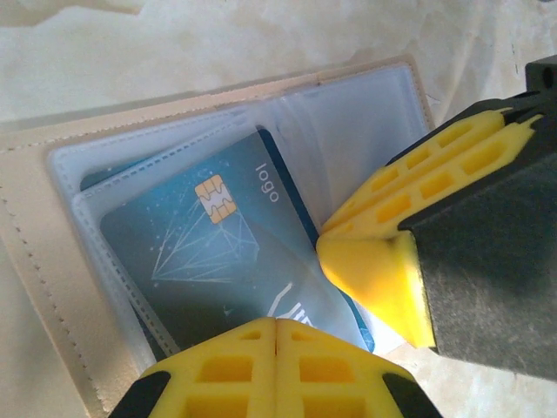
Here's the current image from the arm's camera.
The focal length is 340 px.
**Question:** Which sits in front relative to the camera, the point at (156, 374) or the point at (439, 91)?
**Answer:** The point at (156, 374)

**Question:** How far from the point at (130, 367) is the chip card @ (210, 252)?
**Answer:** 1.3 inches

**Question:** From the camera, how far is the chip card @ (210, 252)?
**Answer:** 3.7 inches

